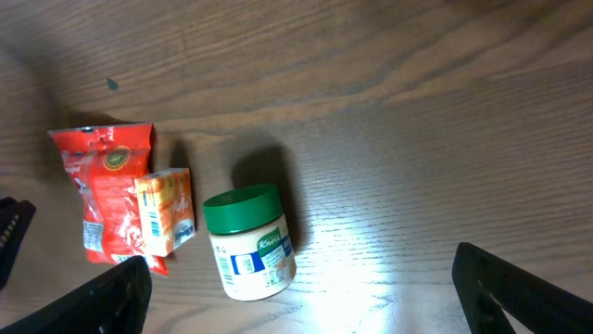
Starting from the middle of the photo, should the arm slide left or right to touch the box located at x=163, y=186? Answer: Left
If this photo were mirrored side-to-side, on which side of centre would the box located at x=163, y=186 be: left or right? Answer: Right
